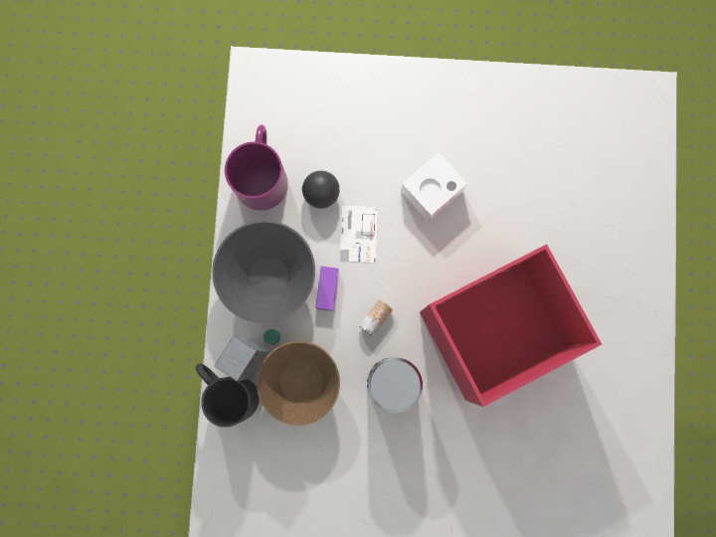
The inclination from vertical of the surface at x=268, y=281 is 90°.
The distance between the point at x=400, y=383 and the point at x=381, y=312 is 0.133 m.
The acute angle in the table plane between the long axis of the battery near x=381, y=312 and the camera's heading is 38°.
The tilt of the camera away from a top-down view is 7°.
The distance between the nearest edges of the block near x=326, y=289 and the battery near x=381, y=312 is 0.044 m.
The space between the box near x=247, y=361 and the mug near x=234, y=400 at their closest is 0.005 m.
